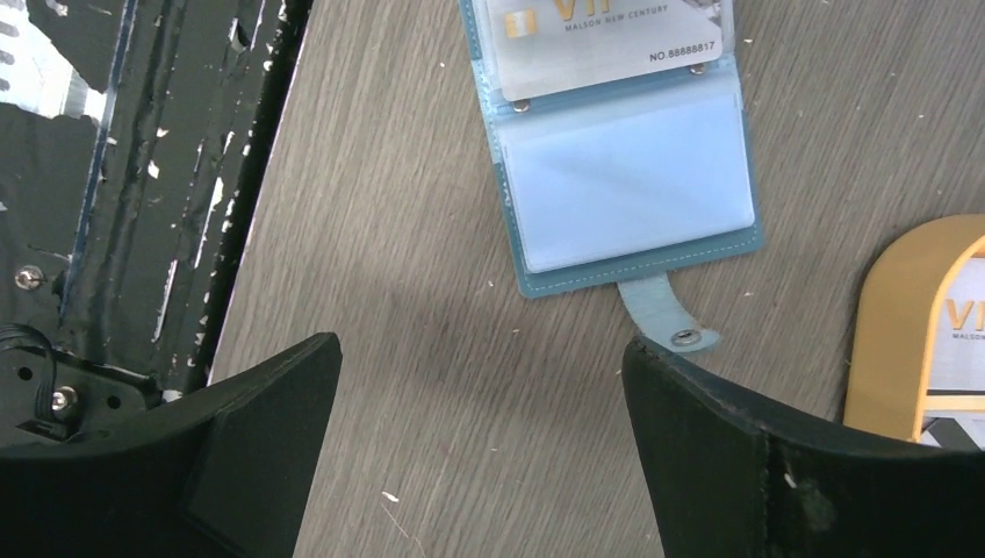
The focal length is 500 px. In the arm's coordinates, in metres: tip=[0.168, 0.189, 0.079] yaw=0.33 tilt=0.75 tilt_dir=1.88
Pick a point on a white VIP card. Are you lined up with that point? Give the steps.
White VIP card: pixel (569, 43)
Spot straight below the gripper: (475, 306)
Error right in the picture ≈ 0.035 m
Error up in the picture ≈ 0.103 m
Picture right, in the arm's axes = (cos(yaw), sin(yaw)) = (cos(0.33), sin(0.33)) = (0.946, 0.324)
Picture up, in the arm's axes = (-sin(yaw), cos(yaw)) = (-0.324, 0.946)
Move = error right * picture right + error up * picture up = 0.035 * (0.946, 0.324) + 0.103 * (-0.324, 0.946) = (0.000, 0.109) m
Target = tip + move = (0.168, 0.189) + (0.000, 0.109) = (0.168, 0.298) m
Distance to move = sqrt(0.000^2 + 0.109^2) = 0.109 m
Lined up (within 0.02 m)? 0.109 >= 0.02, so no
